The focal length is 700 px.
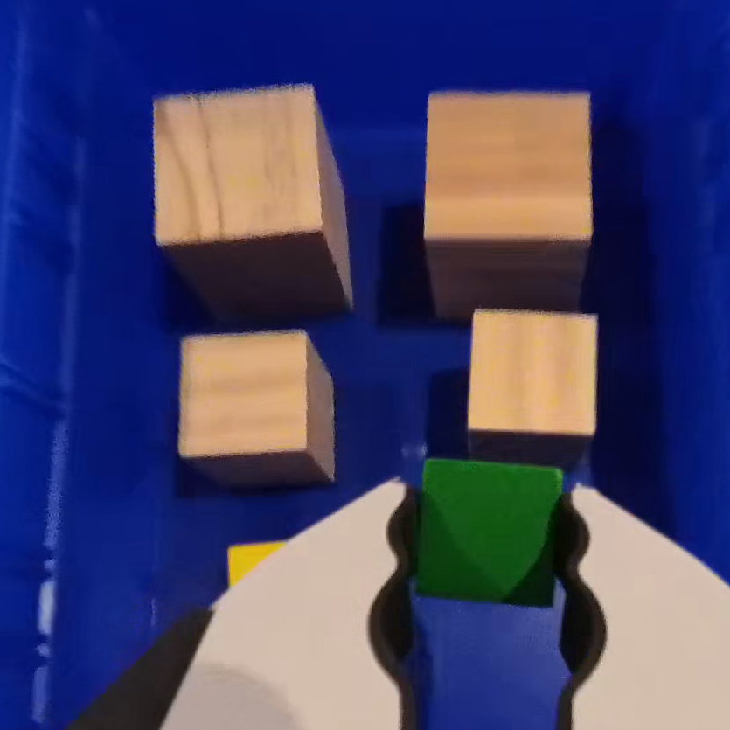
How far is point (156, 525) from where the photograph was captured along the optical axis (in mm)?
256

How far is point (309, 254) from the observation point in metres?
0.248

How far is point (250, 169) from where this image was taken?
0.249 m

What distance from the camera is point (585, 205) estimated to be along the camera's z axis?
22.4cm

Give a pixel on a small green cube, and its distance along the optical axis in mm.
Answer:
(487, 539), 119 mm

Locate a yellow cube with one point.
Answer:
(248, 559)

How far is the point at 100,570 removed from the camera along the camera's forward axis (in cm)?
22.3

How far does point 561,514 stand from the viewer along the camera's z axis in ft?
0.376

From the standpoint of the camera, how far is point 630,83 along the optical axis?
28.1cm

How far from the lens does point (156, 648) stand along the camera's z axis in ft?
0.285

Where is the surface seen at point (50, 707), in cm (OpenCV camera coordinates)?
(-8.4, 9.4, 19.1)
